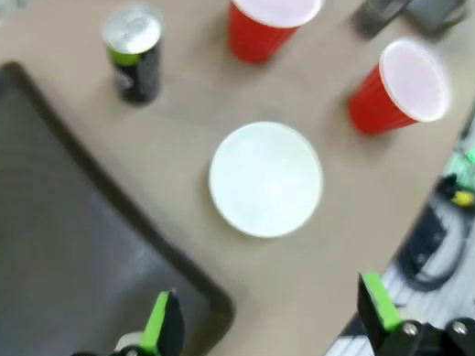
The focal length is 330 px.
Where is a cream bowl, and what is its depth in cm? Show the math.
Location: (265, 178)
Endpoints: (265, 122), (265, 237)
Size in pixels = 237 - 122 = 115 px
Real size ≈ 12.7 cm
Distance = focal length × real size / size in pixels = 330 × 12.7 / 115 = 36.4 cm
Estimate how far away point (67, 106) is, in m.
0.317
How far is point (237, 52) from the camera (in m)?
0.380
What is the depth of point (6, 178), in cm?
28.0
